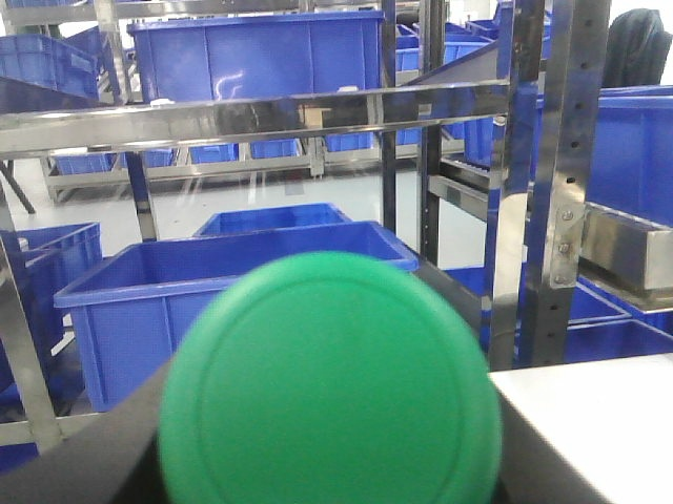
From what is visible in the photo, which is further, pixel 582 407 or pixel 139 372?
pixel 139 372

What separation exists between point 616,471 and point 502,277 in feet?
0.879

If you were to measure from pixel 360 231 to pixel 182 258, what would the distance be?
346mm

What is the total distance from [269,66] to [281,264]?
3.128ft

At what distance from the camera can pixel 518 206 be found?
674 millimetres

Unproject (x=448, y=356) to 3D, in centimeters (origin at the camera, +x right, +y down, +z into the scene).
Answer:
(1.7, 1.7, 6.9)

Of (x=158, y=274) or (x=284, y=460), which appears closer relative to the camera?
(x=284, y=460)

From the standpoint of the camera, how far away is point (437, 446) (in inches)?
2.59

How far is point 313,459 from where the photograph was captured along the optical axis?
2.55 inches

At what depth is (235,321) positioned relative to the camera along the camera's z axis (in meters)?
0.069

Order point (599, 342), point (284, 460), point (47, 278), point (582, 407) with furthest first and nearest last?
point (599, 342)
point (47, 278)
point (582, 407)
point (284, 460)

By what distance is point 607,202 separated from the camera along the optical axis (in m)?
0.807

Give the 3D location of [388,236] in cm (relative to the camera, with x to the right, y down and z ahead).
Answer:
(10.9, 1.2, 87.1)

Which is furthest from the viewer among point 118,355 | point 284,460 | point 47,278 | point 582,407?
point 47,278

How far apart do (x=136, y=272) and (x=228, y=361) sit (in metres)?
0.940

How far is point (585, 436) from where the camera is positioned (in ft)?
1.810

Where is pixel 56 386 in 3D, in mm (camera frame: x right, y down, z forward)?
(-375, 222, 736)

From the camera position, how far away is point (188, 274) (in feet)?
3.285

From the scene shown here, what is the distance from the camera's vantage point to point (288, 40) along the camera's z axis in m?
0.960

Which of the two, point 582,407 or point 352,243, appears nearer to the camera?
point 582,407

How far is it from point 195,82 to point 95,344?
1.698 feet

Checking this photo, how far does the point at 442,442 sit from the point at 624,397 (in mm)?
650

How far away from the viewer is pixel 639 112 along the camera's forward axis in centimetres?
70.7
